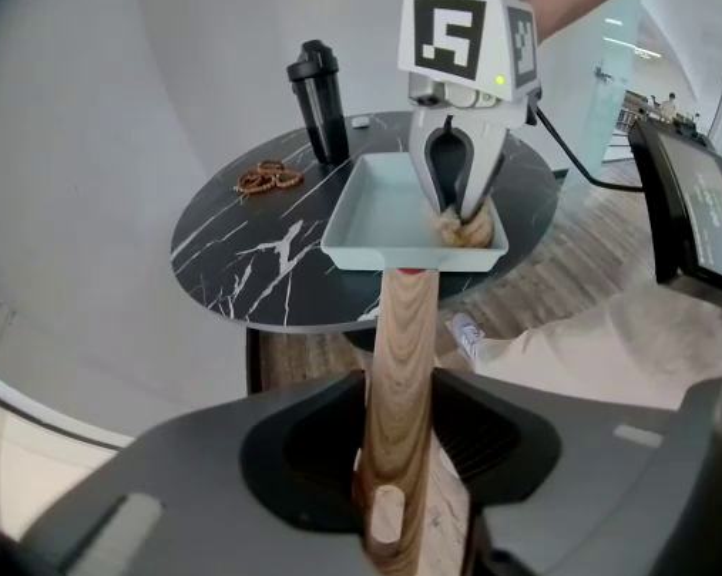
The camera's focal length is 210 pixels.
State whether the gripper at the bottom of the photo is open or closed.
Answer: Closed around a wooden object
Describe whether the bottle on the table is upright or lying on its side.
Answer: The bottle is standing upright.
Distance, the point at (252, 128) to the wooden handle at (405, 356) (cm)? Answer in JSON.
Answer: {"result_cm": 105.8}
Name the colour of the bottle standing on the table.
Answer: Black
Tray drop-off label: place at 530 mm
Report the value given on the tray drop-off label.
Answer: The tray drop-off label gives 530 mm.
